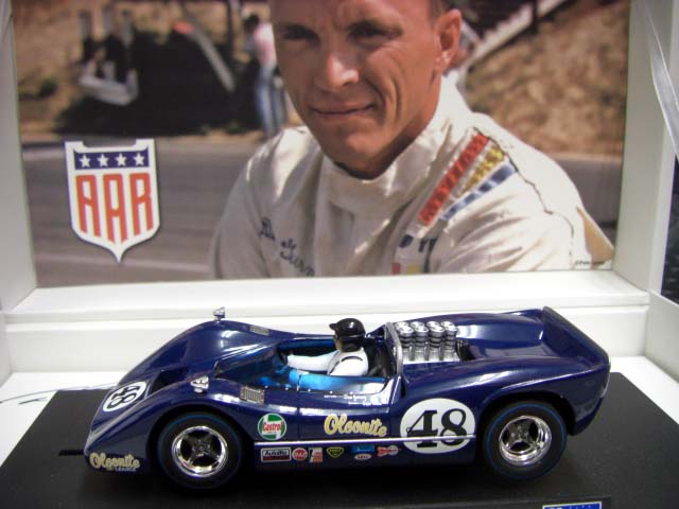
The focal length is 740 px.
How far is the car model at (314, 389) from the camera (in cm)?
19.9
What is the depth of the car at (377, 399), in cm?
19.9
